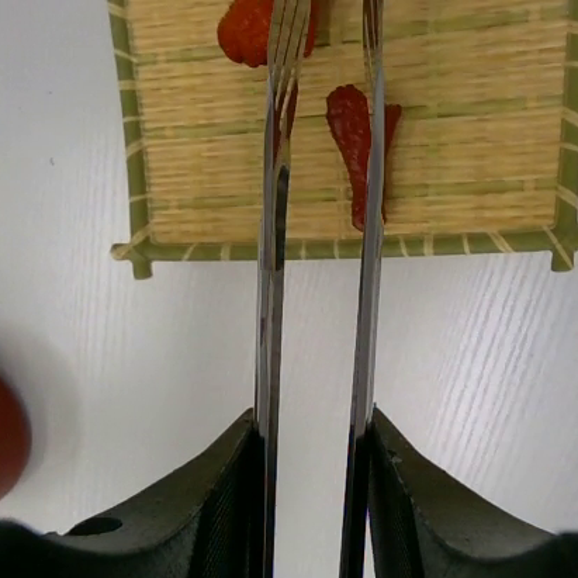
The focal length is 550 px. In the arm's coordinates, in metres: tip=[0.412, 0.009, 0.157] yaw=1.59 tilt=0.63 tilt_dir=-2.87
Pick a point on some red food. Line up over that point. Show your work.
Red food: at (348, 106)
Where the gripper would land: (365, 312)
Gap right in the picture ≈ -0.006 m
Gap up in the picture ≈ 0.094 m
Picture right, in the arm's axes = (cos(yaw), sin(yaw)) = (cos(1.59), sin(1.59)) = (-0.019, 1.000)
Picture up, in the arm's axes = (-sin(yaw), cos(yaw)) = (-1.000, -0.019)
Move = gap right × picture right + gap up × picture up = -0.006 × (-0.019, 1.000) + 0.094 × (-1.000, -0.019) = (-0.094, -0.008) m
Goal = tip + move = (0.412, 0.009) + (-0.094, -0.008) = (0.318, 0.001) m
Length of the move = √((-0.094)² + (-0.008)²) = 0.094 m
Lined up before the move (within 0.02 m)? 0.094 ≥ 0.02, so no
